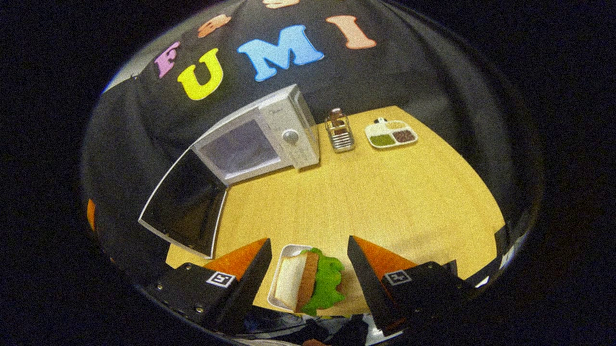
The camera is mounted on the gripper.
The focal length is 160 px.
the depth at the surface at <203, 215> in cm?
37.6
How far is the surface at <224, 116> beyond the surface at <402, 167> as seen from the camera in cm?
34.8
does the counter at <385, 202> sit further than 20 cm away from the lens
yes
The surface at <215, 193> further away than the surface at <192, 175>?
yes
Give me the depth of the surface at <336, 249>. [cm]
25.5
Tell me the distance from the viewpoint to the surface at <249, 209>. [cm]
42.0
